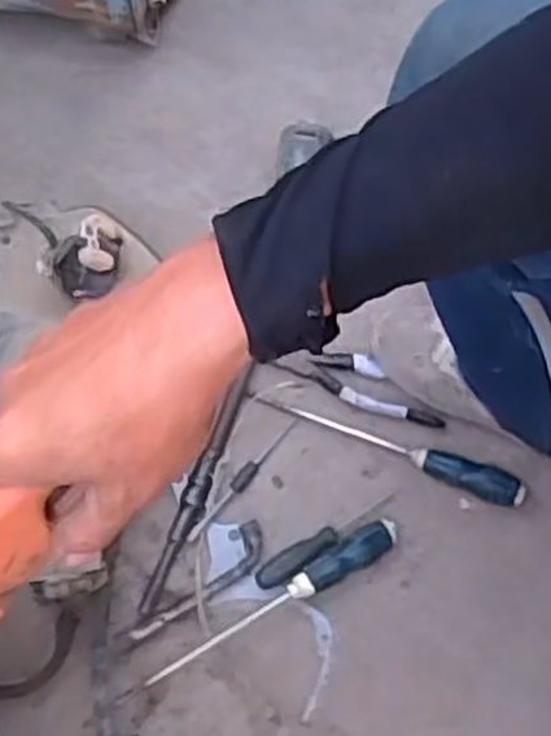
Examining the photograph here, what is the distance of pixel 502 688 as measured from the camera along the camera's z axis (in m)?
0.765

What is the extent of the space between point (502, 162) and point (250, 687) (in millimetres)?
568

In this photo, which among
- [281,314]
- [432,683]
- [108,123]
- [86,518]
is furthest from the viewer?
[108,123]

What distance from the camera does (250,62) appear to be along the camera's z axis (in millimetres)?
951

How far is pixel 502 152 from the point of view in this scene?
33.6cm

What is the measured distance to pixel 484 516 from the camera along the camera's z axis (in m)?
0.811

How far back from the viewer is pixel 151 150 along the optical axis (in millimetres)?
932

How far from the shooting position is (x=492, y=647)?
0.777m

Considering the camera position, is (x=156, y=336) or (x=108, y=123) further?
(x=108, y=123)

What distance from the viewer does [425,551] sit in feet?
2.638

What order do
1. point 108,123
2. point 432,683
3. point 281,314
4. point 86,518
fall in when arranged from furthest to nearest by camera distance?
point 108,123 > point 432,683 > point 86,518 > point 281,314

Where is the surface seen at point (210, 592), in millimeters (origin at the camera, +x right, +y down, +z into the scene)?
(-55, 190, 800)

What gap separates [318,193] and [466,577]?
0.537m

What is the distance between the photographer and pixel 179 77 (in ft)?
3.113

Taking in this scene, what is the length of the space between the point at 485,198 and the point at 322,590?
0.515m

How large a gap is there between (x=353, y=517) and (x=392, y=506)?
0.036 m

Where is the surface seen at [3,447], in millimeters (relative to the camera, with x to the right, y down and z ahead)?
(-105, 30, 361)

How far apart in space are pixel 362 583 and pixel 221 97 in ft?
1.656

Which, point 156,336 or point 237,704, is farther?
point 237,704

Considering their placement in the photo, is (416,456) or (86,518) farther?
(416,456)

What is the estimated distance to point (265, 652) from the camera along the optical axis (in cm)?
78.7

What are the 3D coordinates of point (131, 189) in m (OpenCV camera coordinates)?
(-0.147, -0.182, 0.922)

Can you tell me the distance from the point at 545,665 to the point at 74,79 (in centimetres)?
72.7
